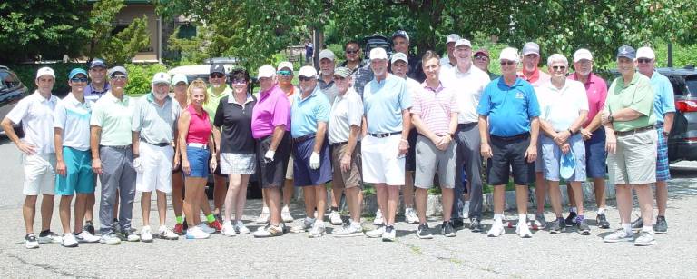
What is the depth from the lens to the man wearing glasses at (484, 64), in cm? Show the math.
Opposite edges: (477, 50), (491, 79)
True size parallel to the image plane ≈ 35.9 cm
Apparent size = √((491 − 477)² + (79 − 50)²) = 32 px
Focal length ≈ 980 px
Distance from the camera = focal length × true size ÷ apparent size = 980 × 35.9 ÷ 32 = 1099.4 cm
